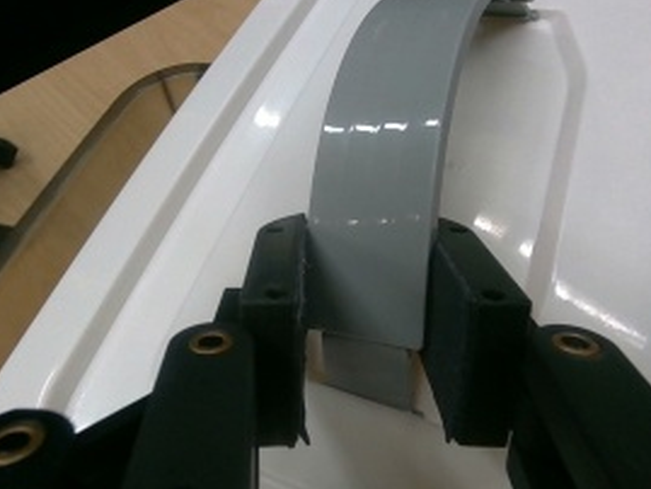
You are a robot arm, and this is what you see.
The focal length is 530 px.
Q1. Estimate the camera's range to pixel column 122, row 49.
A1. Roughly 20.8 inches from the viewpoint.

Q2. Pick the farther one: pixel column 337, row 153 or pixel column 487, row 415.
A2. Probably pixel column 337, row 153.

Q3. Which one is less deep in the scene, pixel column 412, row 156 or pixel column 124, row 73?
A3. Going with pixel column 412, row 156.

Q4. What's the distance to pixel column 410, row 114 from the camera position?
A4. Its depth is about 4.1 inches.

